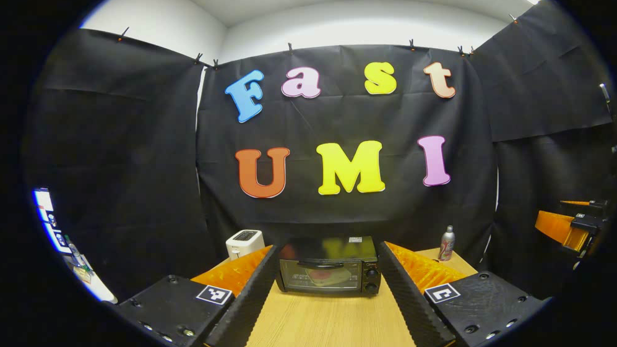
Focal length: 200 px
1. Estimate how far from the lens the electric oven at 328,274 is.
536 mm
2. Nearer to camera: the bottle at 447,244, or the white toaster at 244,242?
the bottle
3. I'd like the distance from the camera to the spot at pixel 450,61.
775 mm
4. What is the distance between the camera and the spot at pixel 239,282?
92 mm
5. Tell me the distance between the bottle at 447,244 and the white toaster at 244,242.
805 mm
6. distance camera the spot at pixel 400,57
900 mm
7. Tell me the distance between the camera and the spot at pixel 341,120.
968 mm
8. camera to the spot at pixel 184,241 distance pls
846 mm
